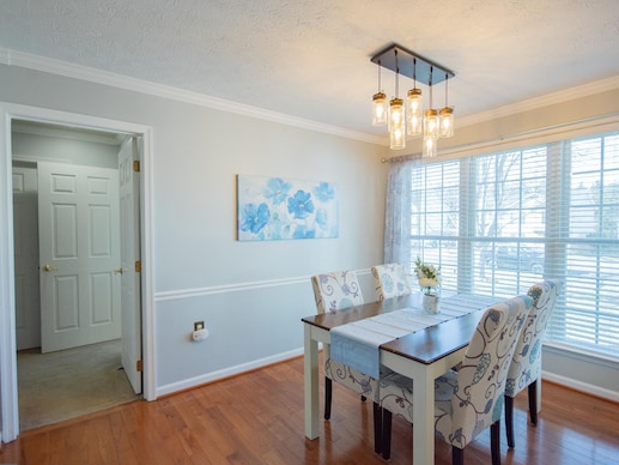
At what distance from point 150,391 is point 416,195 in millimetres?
3210

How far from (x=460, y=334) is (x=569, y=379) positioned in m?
1.72

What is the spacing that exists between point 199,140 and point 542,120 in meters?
2.90

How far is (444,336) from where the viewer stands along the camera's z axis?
1.86m

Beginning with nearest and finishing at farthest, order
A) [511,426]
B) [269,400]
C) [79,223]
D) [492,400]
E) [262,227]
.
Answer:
1. [492,400]
2. [511,426]
3. [269,400]
4. [262,227]
5. [79,223]

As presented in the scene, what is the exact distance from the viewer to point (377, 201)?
167 inches

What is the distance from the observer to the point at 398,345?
5.64ft

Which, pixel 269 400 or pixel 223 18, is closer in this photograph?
pixel 223 18

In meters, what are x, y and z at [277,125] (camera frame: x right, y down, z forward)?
(-0.31, -1.03, 3.37)

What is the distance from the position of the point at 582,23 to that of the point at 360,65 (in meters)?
1.21

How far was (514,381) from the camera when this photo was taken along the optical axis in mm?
1998

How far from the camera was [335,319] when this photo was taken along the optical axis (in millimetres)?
2189

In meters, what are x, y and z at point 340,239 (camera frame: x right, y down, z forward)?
(0.35, 0.08, 3.90)

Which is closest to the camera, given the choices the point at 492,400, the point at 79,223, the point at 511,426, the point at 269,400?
the point at 492,400

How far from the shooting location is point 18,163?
375 centimetres

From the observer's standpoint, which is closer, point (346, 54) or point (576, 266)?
point (346, 54)

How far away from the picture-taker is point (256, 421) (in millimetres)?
2423

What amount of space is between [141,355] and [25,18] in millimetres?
2283

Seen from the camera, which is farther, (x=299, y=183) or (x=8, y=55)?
(x=299, y=183)

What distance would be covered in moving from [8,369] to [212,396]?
1.33 metres

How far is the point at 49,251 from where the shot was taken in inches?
148

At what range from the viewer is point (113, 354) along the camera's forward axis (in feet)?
12.2

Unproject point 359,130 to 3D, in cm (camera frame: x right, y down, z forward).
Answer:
(57, -114, 390)
